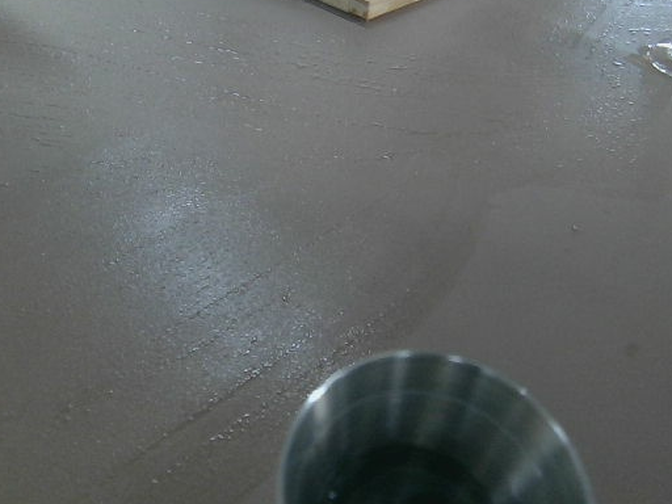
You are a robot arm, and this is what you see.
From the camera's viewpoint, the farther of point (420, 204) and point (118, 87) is point (118, 87).
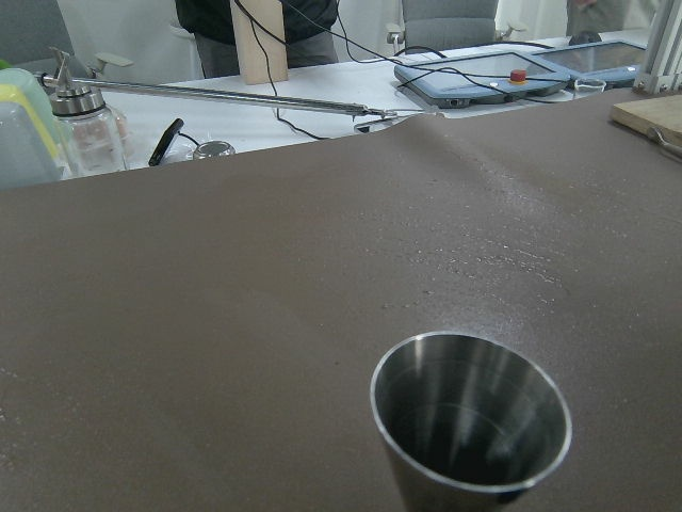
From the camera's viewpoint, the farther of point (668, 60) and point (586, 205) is point (668, 60).
